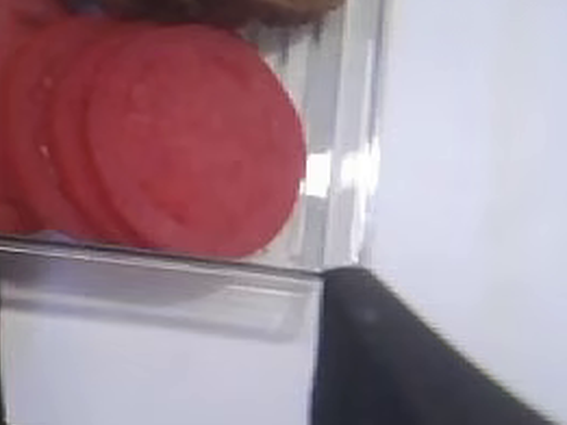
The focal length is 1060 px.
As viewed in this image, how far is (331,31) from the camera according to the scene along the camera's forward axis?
38.5 centimetres

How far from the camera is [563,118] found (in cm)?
39.3

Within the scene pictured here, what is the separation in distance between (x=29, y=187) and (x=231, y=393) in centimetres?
10.0

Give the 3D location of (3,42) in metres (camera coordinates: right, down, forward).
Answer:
(-0.088, -0.053, 0.323)

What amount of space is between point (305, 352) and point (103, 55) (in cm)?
12.0

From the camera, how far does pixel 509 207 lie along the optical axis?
0.38 metres

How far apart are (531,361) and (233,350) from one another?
9.9cm

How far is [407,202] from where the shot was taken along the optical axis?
1.244ft

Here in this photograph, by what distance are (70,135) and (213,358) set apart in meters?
0.09

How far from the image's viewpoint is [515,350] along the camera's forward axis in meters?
0.37

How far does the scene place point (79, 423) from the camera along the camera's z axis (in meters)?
0.35

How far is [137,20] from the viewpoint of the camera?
13.60 inches

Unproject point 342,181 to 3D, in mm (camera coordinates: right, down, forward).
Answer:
(20, -11, 375)

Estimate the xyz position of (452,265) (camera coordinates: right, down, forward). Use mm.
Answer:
(57, 18, 377)

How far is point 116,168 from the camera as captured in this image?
319 millimetres

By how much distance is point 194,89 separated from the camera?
0.34m
